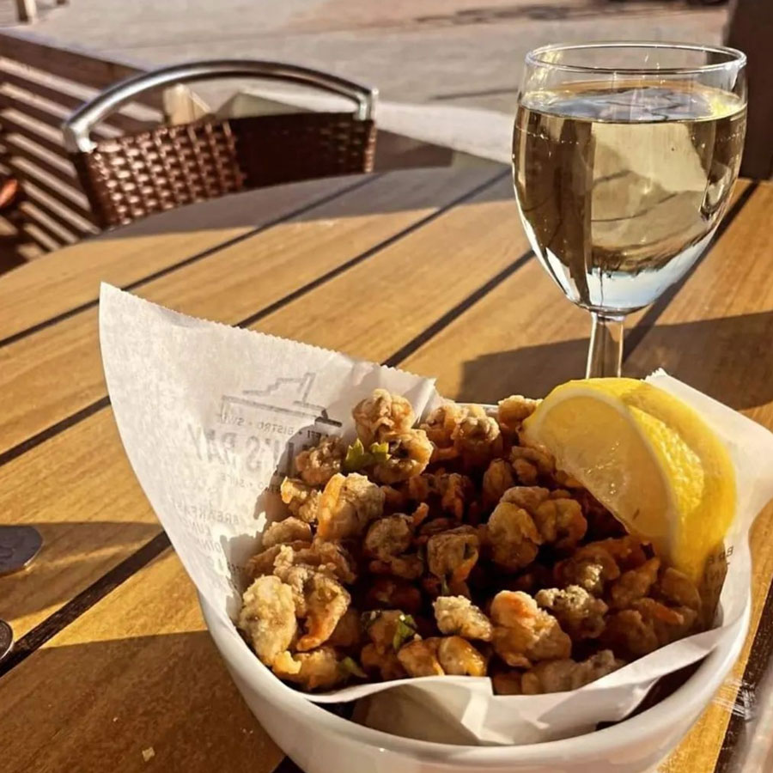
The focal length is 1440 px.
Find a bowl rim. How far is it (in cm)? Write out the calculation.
Position in the image: (490, 753)
Edges: (228, 667), (696, 710)
Size in the image = √((696 - 228)² + (710 - 667)²) = 470 px
Real size ≈ 11.3 cm
Depth = focal length · real size / size in the image = 1440 · 11.3 / 470 = 34.6 cm
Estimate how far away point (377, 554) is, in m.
0.385
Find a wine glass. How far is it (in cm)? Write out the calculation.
Position in the image: (626, 169)
Edges: (587, 375), (652, 43)
Size in the image = √((652 - 587)² + (375 - 43)²) = 338 px
Real size ≈ 11.4 cm
Depth = focal length · real size / size in the image = 1440 · 11.4 / 338 = 48.6 cm
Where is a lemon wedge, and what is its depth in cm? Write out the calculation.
Position in the image: (643, 463)
Edges: (556, 387), (724, 533)
Size in the image = √((724 - 556)² + (533 - 387)²) = 223 px
Real size ≈ 5.9 cm
Depth = focal length · real size / size in the image = 1440 · 5.9 / 223 = 38.1 cm
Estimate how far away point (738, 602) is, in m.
0.365
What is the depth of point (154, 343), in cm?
41.0
